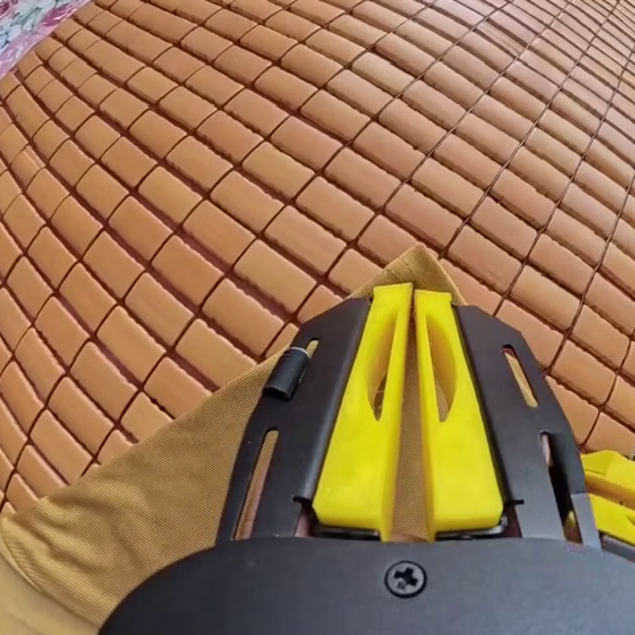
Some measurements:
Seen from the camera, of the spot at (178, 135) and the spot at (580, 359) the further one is the spot at (178, 135).
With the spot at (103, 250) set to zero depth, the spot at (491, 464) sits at -12cm.
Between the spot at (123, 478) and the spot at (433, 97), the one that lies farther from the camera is the spot at (433, 97).
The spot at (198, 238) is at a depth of 18cm.
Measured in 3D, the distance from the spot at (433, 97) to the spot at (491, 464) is 21cm.
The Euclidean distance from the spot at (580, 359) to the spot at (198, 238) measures 20cm.
